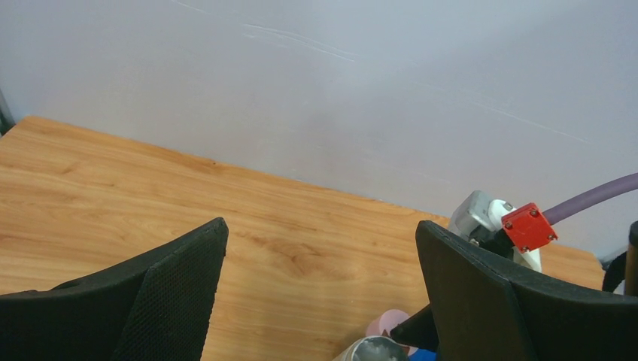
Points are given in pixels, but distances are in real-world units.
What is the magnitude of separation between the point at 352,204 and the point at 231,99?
0.875ft

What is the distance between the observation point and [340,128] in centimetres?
48.9

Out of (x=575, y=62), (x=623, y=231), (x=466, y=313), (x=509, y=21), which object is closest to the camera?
(x=466, y=313)

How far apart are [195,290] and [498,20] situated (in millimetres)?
429

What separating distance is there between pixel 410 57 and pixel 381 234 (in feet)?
0.932

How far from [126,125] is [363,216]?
40.5 centimetres

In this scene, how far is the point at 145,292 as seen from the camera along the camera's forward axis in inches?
3.02

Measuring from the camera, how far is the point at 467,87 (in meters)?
0.438

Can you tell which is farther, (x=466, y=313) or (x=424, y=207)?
(x=424, y=207)

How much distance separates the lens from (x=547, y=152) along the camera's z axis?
1.696 feet

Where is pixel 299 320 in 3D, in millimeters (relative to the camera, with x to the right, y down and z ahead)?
(-32, 173, 412)

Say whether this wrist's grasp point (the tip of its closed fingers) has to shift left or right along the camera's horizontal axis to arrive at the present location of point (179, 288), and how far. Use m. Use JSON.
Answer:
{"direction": "left", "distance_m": 0.043}

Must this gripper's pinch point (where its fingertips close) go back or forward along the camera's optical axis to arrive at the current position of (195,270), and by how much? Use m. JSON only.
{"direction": "back", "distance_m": 0.041}

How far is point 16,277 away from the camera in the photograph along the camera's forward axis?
342mm

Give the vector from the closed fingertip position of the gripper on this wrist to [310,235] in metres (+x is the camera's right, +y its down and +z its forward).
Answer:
(-0.022, 0.061, 0.354)

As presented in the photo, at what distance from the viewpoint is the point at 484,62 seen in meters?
0.412

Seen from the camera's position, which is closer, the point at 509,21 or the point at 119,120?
the point at 509,21

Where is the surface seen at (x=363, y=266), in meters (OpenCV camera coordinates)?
(0.058, 0.127, 0.497)

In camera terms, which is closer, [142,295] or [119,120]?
[142,295]

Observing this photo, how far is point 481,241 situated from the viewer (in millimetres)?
178

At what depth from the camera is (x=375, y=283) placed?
484 mm

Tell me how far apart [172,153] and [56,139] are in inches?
6.12

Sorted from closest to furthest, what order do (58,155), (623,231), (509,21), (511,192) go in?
1. (509,21)
2. (58,155)
3. (511,192)
4. (623,231)

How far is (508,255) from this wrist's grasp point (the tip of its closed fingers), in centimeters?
10.3

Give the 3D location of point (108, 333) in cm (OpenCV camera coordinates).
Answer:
(-4.3, 3.0, 6.3)

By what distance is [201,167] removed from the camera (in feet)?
1.707

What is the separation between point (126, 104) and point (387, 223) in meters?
0.450
